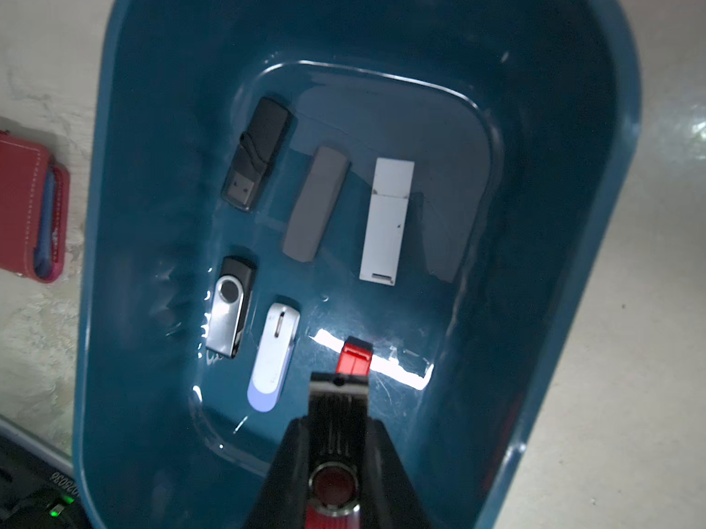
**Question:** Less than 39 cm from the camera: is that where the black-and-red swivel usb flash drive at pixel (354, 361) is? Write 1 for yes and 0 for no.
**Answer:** 1

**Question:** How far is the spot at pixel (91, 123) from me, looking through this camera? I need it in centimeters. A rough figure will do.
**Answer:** Approximately 18 cm.

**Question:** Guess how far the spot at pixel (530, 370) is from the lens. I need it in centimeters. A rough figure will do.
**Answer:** 10 cm or so.

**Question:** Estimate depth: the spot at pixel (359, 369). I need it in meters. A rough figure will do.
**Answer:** Around 0.17 m.

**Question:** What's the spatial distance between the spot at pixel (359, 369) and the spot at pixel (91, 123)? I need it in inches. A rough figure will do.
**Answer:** Somewhere around 8 in.

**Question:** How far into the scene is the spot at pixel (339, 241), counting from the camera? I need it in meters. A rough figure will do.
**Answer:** Depth: 0.16 m.

